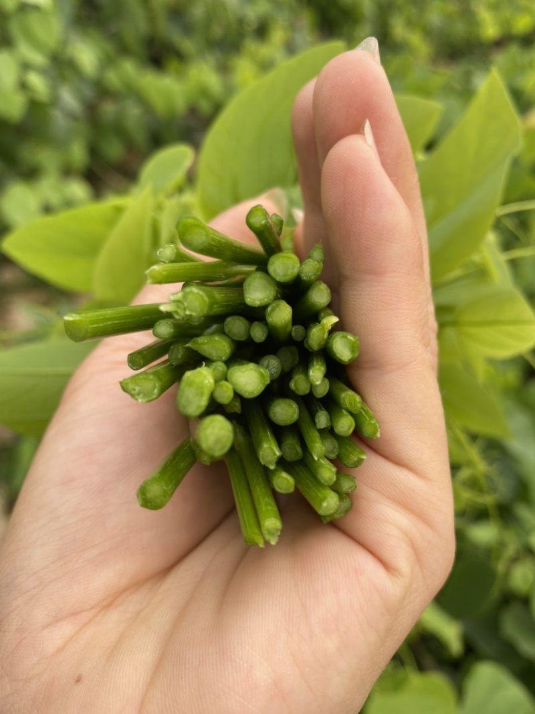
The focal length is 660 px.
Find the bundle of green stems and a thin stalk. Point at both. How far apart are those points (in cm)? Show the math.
Bundle of green stems: at (247, 371), depth: about 9.9 cm
Thin stalk: at (258, 488), depth: about 10.6 cm
Offset in the image plane: about 1.9 cm
Depth offset = 10.6 - 9.9 = 0.7 cm
Total distance = sqrt(offset in the image plane^2 + depth offset^2) = sqrt(1.9^2 + 0.7^2) = 2.0 cm
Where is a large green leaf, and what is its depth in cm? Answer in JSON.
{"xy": [468, 176], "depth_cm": 15.6}
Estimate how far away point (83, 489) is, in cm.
13.2
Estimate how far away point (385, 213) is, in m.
0.107
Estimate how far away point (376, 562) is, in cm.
11.3
